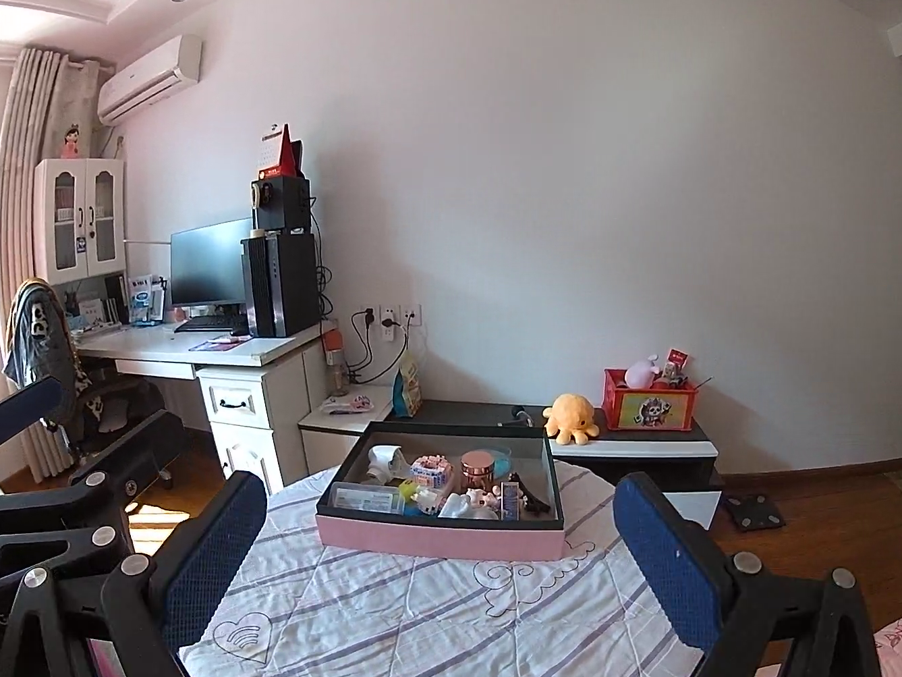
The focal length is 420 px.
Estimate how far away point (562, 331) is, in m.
1.53
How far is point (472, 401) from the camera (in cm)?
168.2
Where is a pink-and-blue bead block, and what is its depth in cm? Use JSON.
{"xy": [432, 472], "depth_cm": 52.8}
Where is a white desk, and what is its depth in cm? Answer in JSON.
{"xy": [154, 347], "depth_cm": 141.6}
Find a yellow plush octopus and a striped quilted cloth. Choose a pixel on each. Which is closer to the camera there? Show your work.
Yellow plush octopus: pixel (571, 416), depth ≈ 130.9 cm
Striped quilted cloth: pixel (411, 639), depth ≈ 32.2 cm
Compare the depths: 32.2 < 130.9
Closer: striped quilted cloth
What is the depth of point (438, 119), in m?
1.42
